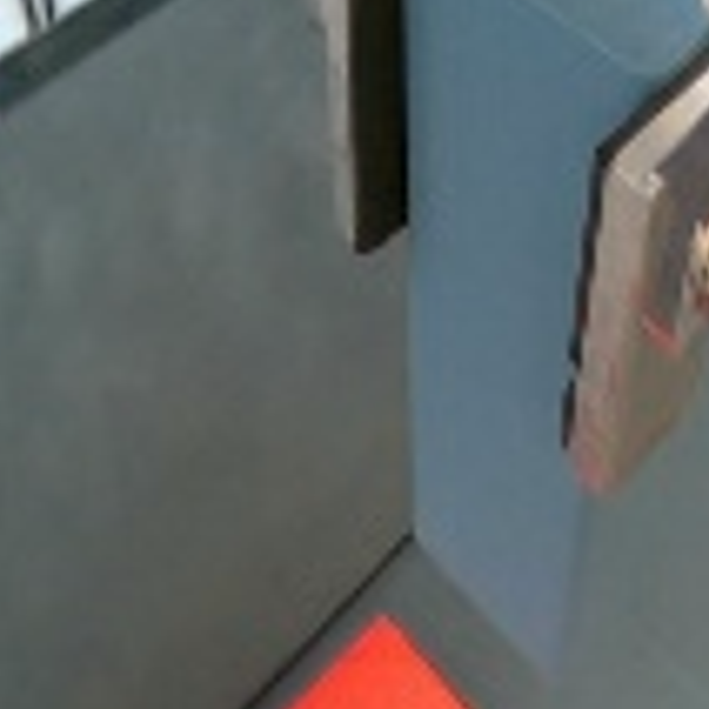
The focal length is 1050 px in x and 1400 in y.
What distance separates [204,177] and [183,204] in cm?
1.3

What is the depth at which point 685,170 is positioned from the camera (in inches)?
4.52

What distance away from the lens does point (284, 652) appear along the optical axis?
0.46 m

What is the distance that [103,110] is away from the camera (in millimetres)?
445

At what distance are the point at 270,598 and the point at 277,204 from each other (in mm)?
131

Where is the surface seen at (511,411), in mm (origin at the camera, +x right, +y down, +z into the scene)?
(26, 7, 170)

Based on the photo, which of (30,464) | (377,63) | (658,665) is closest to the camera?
(377,63)

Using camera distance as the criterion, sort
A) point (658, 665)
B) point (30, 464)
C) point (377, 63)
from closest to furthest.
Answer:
point (377, 63)
point (30, 464)
point (658, 665)

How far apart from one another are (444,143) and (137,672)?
32.4 centimetres

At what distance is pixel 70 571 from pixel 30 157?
0.406 feet

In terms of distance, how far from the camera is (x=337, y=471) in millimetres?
481

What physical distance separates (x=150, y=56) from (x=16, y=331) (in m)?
0.10

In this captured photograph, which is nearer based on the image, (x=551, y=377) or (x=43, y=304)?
(x=551, y=377)

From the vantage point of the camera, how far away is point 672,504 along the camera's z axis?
1.646 feet

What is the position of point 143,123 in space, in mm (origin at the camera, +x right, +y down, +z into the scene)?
(-86, -70, 452)

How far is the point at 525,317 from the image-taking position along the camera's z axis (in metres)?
0.16

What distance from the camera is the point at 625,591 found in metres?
0.48

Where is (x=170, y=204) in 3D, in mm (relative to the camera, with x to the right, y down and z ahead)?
(-76, -46, 454)

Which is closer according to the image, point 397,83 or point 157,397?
point 397,83

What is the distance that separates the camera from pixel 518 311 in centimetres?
15.8

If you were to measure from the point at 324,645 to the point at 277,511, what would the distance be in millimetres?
52

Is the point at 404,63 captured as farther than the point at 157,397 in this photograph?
No

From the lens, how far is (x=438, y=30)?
0.468 ft
